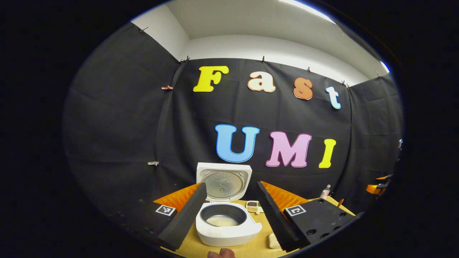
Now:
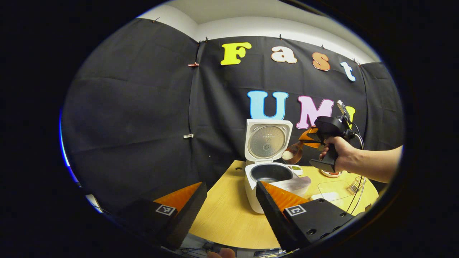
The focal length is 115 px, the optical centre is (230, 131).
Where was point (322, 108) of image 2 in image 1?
[297, 144]
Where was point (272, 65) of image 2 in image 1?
[247, 94]
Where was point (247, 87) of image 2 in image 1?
[215, 120]
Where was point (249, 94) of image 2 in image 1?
[217, 127]
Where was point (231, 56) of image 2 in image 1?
[205, 82]
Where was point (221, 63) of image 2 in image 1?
[194, 89]
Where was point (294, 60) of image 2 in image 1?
[273, 88]
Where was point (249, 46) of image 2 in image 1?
[226, 71]
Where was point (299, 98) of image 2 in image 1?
[272, 134]
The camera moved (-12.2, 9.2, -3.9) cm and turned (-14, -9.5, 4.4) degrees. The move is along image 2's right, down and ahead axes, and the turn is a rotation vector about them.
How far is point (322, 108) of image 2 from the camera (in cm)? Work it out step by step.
Same point in image 1: (297, 144)
Lens distortion: too large to triangulate
Depth ≈ 70.6 cm
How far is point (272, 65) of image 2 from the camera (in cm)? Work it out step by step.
Same point in image 1: (247, 94)
Lens distortion: too large to triangulate
Depth ≈ 76.2 cm
